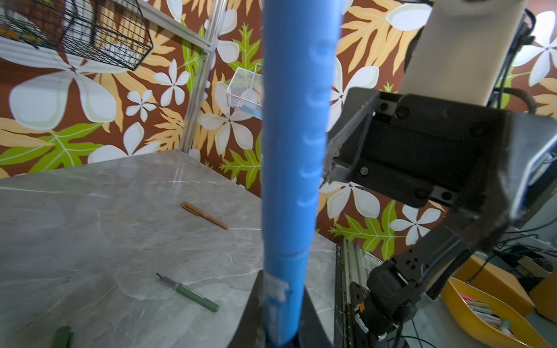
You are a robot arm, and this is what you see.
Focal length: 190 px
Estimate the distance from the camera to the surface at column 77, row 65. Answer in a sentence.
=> The surface at column 77, row 65 sits 41.3 cm from the camera.
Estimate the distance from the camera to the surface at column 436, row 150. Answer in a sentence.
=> The surface at column 436, row 150 sits 12.7 cm from the camera.
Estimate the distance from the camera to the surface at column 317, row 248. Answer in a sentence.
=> The surface at column 317, row 248 sits 61.5 cm from the camera.
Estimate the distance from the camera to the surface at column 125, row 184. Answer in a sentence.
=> The surface at column 125, row 184 sits 50.1 cm from the camera.
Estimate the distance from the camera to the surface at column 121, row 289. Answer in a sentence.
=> The surface at column 121, row 289 sits 30.7 cm from the camera.
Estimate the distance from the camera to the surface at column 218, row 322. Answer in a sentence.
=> The surface at column 218, row 322 sits 32.5 cm from the camera.
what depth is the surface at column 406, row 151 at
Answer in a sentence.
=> The surface at column 406, row 151 sits 13.8 cm from the camera.
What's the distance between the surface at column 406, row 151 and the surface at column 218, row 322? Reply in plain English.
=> Straight-line distance, the surface at column 406, row 151 to the surface at column 218, row 322: 36.3 cm.
